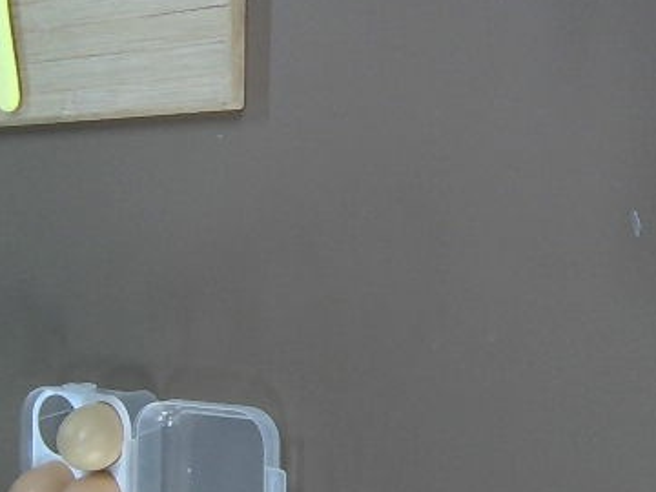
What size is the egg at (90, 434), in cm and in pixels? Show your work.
True size ≈ 4.0 cm
Endpoints: (90, 405), (90, 469)
Size in pixels = 469 - 405 = 64 px
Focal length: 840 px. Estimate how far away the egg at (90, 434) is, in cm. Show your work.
Depth = focal length · true size / size in pixels = 840 · 4.0 / 64 = 52.5 cm
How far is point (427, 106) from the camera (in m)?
0.488
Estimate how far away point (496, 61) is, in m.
0.468
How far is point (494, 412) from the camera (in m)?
0.469
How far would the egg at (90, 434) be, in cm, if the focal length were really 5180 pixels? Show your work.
Depth = focal length · true size / size in pixels = 5180 · 4.0 / 64 = 323.8 cm
